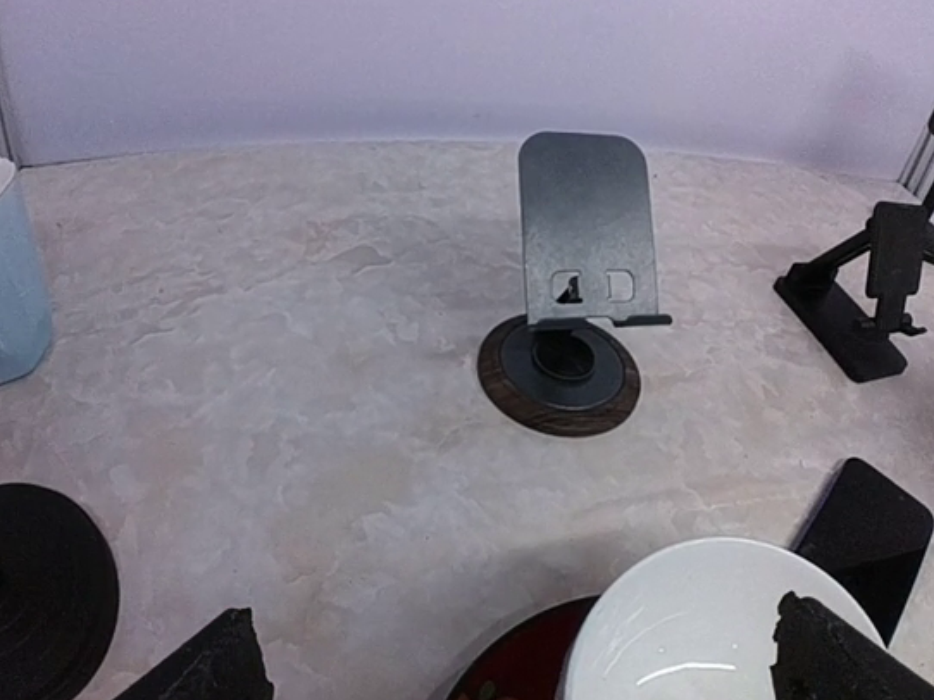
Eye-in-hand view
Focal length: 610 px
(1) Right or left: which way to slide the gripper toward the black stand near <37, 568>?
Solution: left
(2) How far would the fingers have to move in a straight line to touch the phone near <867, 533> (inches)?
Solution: 10.6 in
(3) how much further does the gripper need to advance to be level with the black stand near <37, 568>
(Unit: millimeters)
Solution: 68 mm
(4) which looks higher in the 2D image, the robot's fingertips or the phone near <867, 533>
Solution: the phone near <867, 533>
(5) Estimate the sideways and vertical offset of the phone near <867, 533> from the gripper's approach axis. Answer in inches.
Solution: right 7.5 in, down 5.0 in
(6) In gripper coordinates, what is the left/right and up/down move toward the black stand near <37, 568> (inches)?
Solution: left 7.9 in, down 3.2 in
